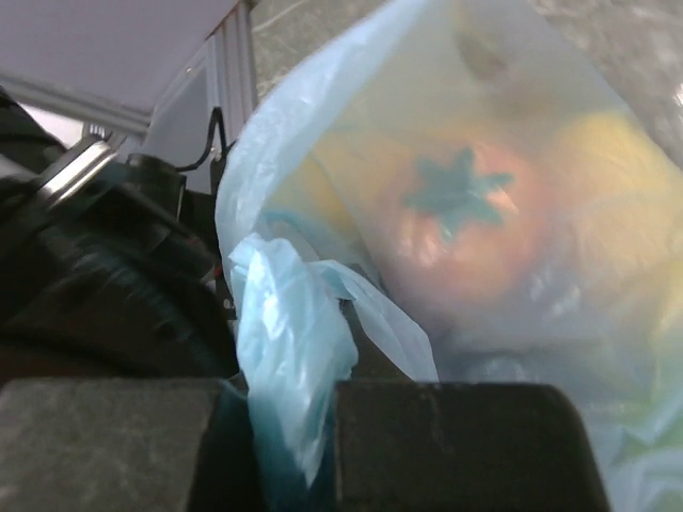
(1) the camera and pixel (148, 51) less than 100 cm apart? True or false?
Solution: true
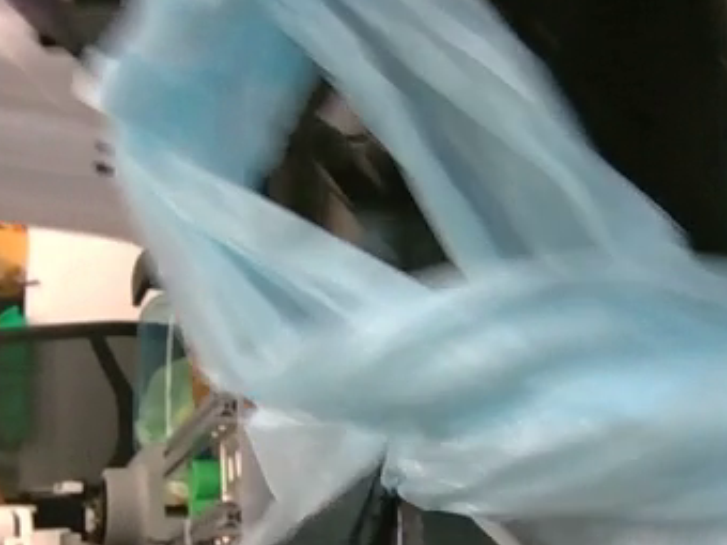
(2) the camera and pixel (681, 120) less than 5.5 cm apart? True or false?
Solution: false
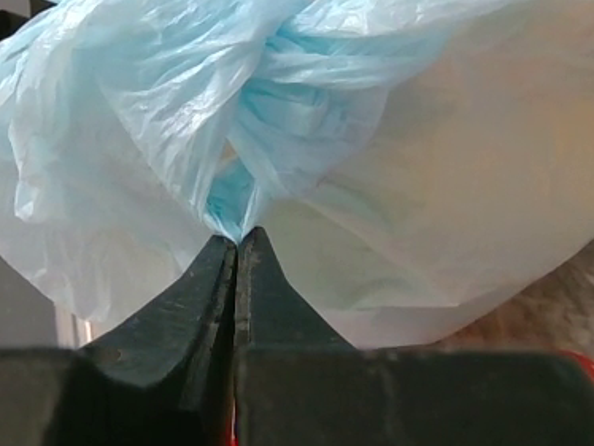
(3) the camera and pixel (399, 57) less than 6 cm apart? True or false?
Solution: false
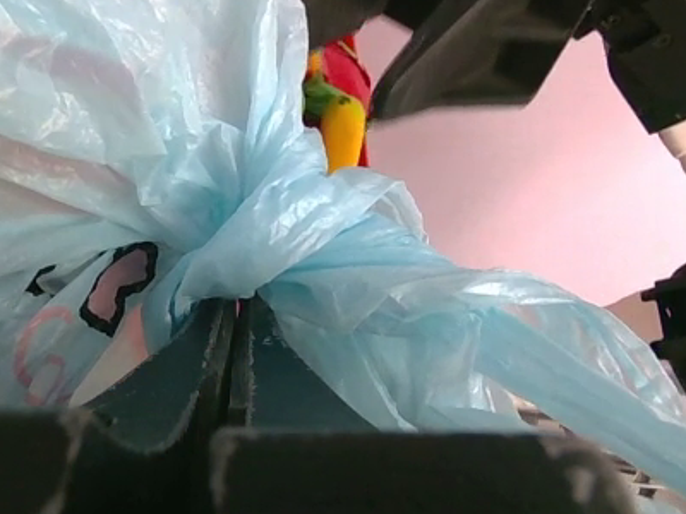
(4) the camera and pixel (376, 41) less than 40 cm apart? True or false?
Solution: false
